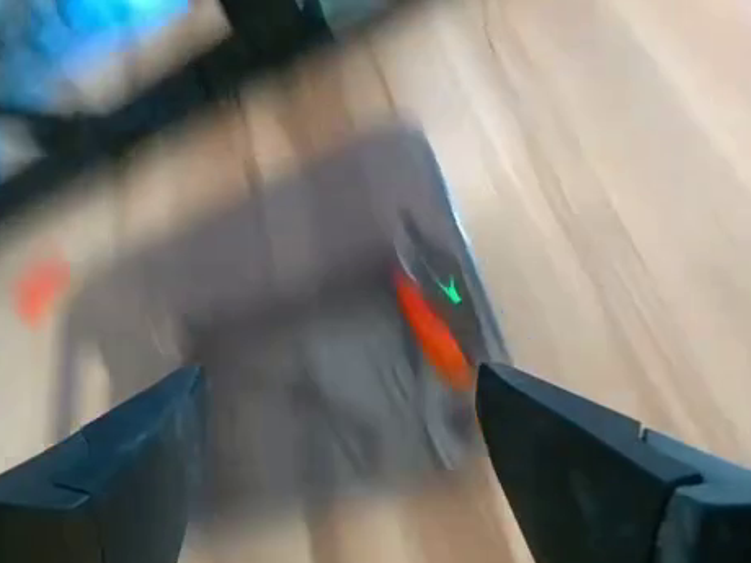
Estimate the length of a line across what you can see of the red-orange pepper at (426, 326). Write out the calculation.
True size ≈ 6.9 cm
Edges: (395, 273), (466, 391)
Apparent size = √((466 - 395)² + (391 - 273)²) = 138 px
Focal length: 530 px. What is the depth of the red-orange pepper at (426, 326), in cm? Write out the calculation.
Distance from the camera = focal length × true size / apparent size = 530 × 6.9 / 138 = 26.5 cm
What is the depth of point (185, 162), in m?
0.398
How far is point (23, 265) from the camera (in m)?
0.455
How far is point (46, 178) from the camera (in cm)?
45.7
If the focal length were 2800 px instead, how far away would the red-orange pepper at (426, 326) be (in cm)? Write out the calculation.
Distance from the camera = focal length × true size / apparent size = 2800 × 6.9 / 138 = 140.0 cm
